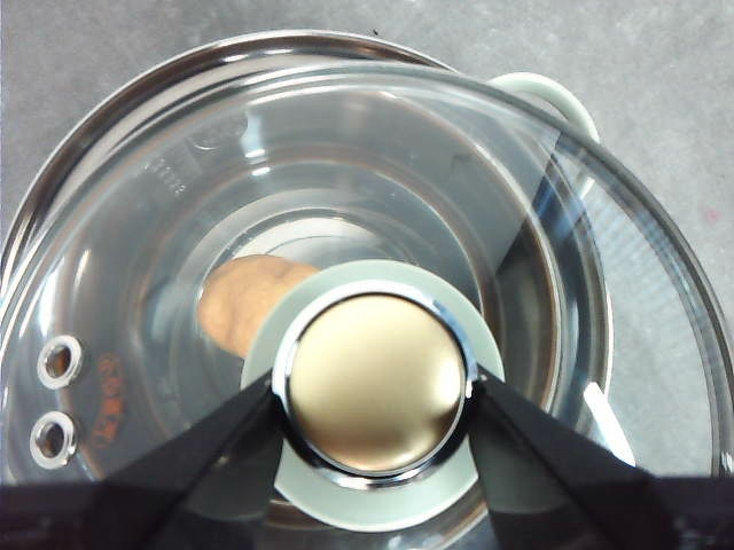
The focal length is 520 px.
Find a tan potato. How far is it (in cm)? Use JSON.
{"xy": [243, 300], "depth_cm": 20.9}
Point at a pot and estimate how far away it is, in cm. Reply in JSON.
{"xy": [139, 127], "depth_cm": 20.2}
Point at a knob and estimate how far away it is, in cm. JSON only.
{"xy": [377, 395], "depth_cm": 10.9}
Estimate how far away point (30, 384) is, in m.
0.179
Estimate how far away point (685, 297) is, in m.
0.179
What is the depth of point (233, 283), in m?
0.218
